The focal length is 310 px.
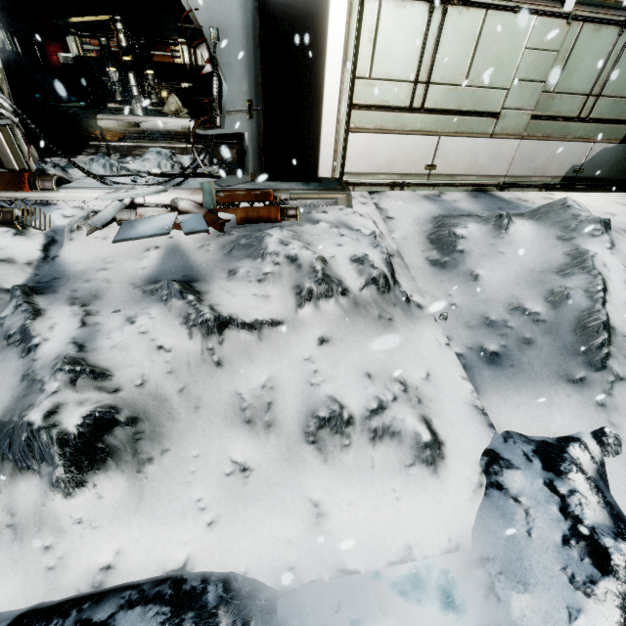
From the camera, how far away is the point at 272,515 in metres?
2.54

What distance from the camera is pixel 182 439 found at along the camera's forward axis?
2.67m

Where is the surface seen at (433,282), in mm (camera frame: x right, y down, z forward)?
(1806, -461, 4680)

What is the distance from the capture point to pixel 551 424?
3.29 m

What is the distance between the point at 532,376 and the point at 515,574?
2030mm

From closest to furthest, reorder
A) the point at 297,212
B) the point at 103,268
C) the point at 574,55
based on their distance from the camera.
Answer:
1. the point at 103,268
2. the point at 297,212
3. the point at 574,55

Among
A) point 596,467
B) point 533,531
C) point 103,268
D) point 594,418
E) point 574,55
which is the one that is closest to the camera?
point 533,531

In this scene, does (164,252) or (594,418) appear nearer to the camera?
(594,418)

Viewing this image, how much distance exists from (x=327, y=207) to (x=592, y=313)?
407 cm

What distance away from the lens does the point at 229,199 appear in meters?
5.16

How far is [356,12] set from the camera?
4777mm

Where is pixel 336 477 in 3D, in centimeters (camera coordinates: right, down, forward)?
(21, 143, 272)

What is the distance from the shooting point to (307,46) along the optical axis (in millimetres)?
4926

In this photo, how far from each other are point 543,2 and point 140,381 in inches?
329

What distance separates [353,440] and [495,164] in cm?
663

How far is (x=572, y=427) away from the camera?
326cm

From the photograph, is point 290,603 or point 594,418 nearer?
point 290,603

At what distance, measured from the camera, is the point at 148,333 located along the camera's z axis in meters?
2.95

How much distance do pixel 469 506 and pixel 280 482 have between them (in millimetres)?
1682

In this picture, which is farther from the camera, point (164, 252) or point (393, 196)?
point (393, 196)

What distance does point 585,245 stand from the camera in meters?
4.60

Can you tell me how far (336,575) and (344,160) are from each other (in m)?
6.14

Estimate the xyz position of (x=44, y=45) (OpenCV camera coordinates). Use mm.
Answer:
(-9771, -9735, 11391)
